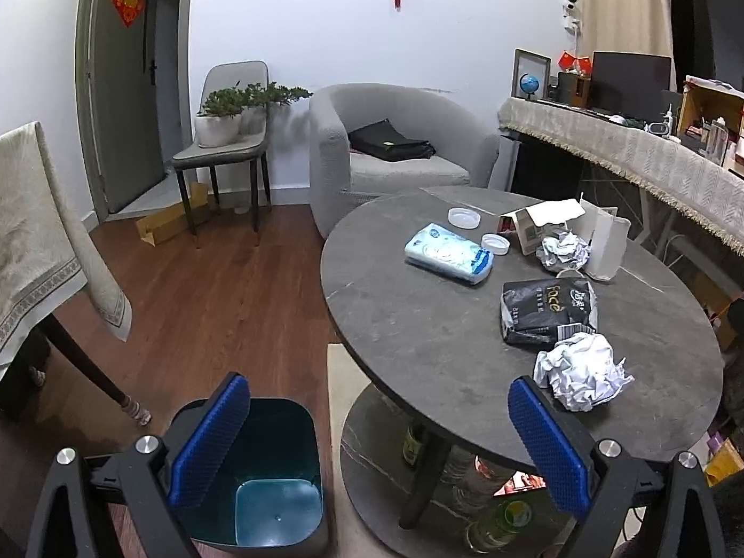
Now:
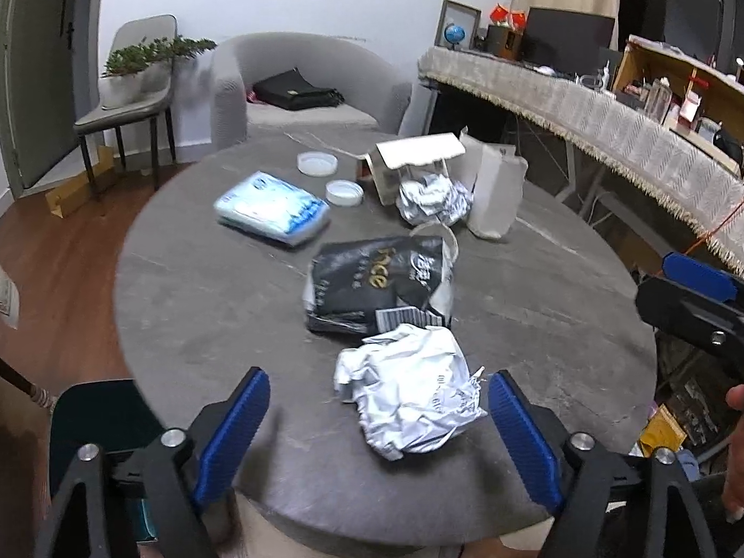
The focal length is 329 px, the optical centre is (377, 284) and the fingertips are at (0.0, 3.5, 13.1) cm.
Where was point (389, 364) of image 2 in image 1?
[576, 356]
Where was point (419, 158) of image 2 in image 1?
[556, 218]
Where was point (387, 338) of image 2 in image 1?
[570, 341]
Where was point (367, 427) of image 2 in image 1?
[567, 394]
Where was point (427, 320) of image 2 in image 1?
[587, 332]
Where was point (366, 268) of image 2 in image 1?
[543, 299]
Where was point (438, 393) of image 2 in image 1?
[607, 370]
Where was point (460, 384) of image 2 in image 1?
[615, 366]
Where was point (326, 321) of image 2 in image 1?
[522, 334]
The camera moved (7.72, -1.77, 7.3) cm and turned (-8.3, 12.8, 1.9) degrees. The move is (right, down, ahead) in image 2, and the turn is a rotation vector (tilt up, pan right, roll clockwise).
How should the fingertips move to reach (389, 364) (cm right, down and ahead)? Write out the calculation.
In image 1: (576, 356)
Lens distortion: too large to triangulate
Depth ≈ 12.6 cm
Right of the camera = (x - centre x) · depth / focal length = (389 - 377) · 12.6 / 329 = 0.5 cm
Down from the camera = (y - centre y) · depth / focal length = (364 - 284) · 12.6 / 329 = 3.1 cm
From the fingertips = (right, down, depth) - fingertips = (0.5, 3.1, 12.6) - (0.0, 3.5, 13.1) = (0.5, -0.4, -0.5) cm
Would closing now pinch that exact spot? yes
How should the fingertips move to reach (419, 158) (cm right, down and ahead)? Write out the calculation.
In image 1: (556, 218)
Lens distortion: too large to triangulate
Depth ≈ 23.7 cm
Right of the camera ≈ 3.3 cm
Down from the camera ≈ -9.6 cm
From the fingertips = (right, down, depth) - fingertips = (3.3, -9.6, 23.7) - (0.0, 3.5, 13.1) = (3.3, -13.1, 10.6) cm
Would closing now pinch that exact spot? no
